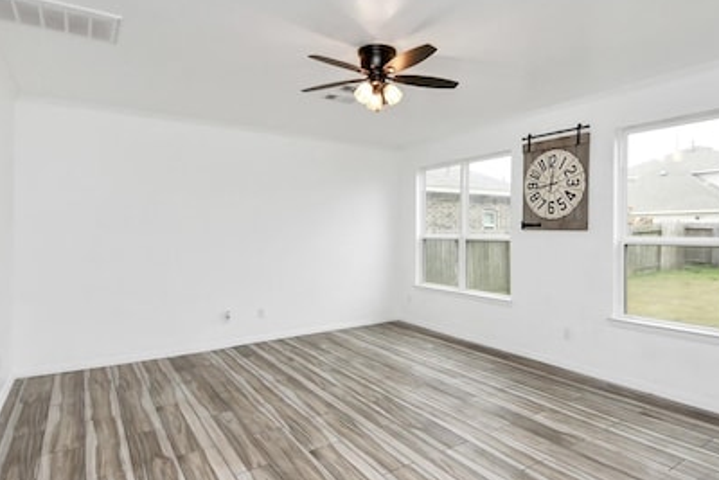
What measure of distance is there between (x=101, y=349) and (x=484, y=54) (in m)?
4.38

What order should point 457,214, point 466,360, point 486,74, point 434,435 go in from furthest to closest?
point 457,214, point 466,360, point 486,74, point 434,435

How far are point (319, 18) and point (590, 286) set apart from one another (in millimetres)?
3195

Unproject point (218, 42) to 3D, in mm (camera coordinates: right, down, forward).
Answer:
(-887, -1279, 2927)

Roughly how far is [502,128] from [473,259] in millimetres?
1616

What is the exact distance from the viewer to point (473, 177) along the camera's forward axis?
17.6ft

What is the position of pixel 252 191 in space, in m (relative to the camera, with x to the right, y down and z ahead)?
(-1.21, -0.57, 5.26)

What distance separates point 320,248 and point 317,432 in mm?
3075

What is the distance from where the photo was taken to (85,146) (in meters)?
4.42

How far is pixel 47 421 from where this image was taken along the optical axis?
3.21 metres

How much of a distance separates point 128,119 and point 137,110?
15cm

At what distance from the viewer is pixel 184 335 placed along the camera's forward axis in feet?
15.9

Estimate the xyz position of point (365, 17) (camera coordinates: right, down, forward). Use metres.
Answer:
(0.06, -1.27, 2.50)

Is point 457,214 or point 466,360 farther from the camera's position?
point 457,214

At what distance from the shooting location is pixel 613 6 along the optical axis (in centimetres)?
229

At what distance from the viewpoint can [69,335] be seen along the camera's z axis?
4.36 meters

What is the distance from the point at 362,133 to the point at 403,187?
127 cm

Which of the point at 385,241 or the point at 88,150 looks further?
the point at 385,241

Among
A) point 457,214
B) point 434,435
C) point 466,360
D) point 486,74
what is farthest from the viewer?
point 457,214

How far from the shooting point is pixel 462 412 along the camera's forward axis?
3143 millimetres

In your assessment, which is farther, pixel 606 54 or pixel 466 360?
pixel 466 360

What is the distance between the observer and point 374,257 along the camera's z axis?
622 cm

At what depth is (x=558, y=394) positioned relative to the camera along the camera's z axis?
340 centimetres
